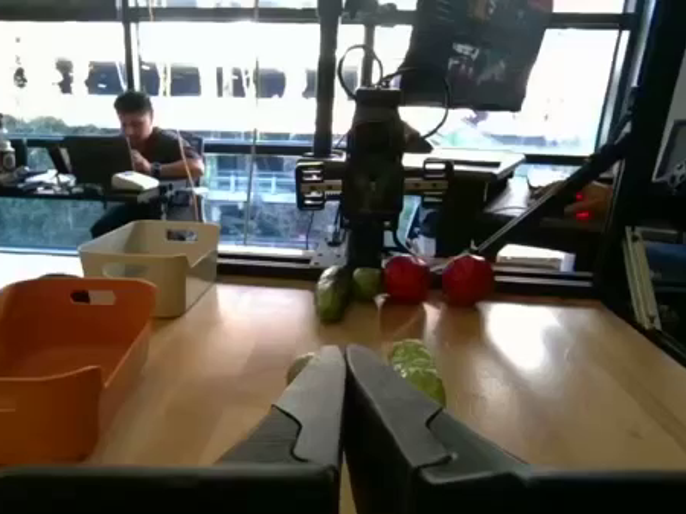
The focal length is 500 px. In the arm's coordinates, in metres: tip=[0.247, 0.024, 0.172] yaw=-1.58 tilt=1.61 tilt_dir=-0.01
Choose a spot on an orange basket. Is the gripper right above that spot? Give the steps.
Orange basket: pixel (12, 382)
Spot straight below the gripper: below the picture
Offset right in the picture: about -0.188 m
Offset up in the picture: about 0.175 m
Picture right, in the arm's axes = (cos(yaw), sin(yaw)) = (cos(-1.58), sin(-1.58)) = (-0.009, -1.000)
Picture up, in the arm's axes = (-sin(yaw), cos(yaw)) = (1.000, -0.009)
Move = offset right * picture right + offset up * picture up = -0.188 * (-0.009, -1.000) + 0.175 * (1.000, -0.009) = (0.177, 0.186) m
Target = tip + move = (0.247, 0.024) + (0.177, 0.186) = (0.424, 0.210) m
Length of the move = sqrt(0.177^2 + 0.186^2) = 0.257 m
Lined up (within 0.02 m)? 0.257 >= 0.02, so no
